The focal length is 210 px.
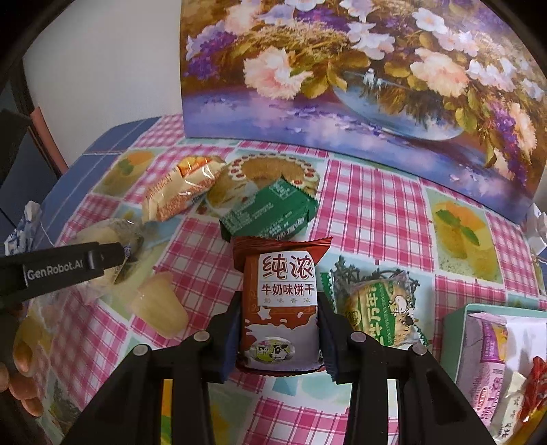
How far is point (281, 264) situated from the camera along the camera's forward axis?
4.45 inches

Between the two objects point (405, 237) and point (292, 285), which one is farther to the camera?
point (405, 237)

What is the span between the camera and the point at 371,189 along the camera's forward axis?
0.682 feet

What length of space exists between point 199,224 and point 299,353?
0.500ft

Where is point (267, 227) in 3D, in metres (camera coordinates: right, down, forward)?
(-0.007, -0.010, 0.156)

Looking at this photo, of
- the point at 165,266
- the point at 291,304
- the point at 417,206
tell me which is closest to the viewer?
the point at 291,304

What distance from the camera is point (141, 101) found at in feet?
1.187

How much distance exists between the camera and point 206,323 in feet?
0.470

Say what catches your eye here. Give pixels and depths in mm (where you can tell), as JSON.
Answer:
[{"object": "brown-red milk biscuit packet", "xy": [284, 274], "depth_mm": 110}, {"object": "green-label cake packet", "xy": [376, 308], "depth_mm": 123}, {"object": "jelly cup", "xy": [159, 305], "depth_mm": 122}, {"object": "teal box", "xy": [458, 329]}, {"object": "flower painting", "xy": [342, 86], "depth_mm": 184}]

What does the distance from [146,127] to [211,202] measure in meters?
0.356

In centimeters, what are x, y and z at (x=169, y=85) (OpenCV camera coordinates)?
(-23.8, -34.4, 32.4)

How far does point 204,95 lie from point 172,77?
19.7 centimetres

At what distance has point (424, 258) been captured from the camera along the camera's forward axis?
16.0cm

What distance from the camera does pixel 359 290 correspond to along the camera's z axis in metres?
0.131

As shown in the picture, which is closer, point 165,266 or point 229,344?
point 229,344

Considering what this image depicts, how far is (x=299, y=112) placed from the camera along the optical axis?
0.731 feet

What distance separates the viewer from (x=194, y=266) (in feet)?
0.559

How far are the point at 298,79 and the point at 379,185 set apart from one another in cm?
15.8
